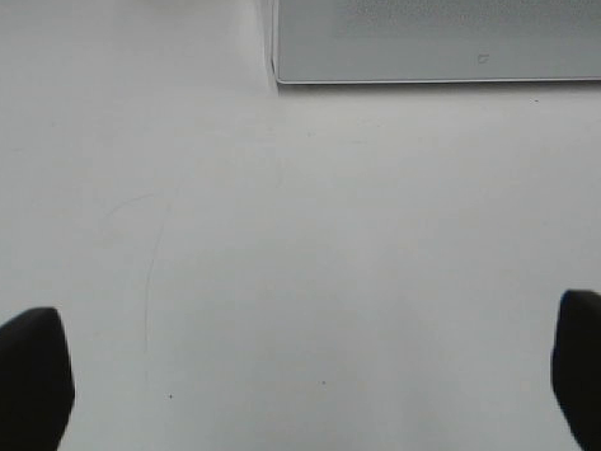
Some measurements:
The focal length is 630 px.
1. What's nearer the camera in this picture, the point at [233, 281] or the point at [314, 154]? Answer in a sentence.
Looking at the point at [233, 281] and the point at [314, 154], what sits nearer the lens is the point at [233, 281].
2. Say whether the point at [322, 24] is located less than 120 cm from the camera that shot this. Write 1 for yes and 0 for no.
1
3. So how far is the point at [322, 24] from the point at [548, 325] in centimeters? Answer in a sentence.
The vector from the point at [322, 24] to the point at [548, 325] has a length of 27.4 cm.
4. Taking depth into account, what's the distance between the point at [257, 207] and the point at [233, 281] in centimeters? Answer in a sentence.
The Euclidean distance from the point at [257, 207] to the point at [233, 281] measures 6.6 cm.
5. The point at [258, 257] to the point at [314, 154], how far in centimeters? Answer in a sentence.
In the real scene, the point at [258, 257] and the point at [314, 154] are separated by 10.8 cm, point to point.
